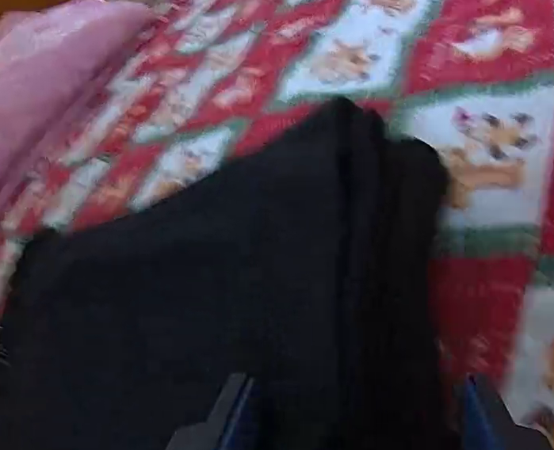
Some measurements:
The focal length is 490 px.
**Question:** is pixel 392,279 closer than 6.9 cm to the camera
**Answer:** No.

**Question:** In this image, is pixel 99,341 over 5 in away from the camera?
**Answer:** Yes.

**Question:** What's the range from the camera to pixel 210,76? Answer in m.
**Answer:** 0.417 m.

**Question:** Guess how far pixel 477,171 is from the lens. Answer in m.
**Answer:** 0.168 m.

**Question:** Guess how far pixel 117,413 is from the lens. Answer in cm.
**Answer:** 17.0 cm.

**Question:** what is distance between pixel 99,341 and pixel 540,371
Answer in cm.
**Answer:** 16.9 cm.

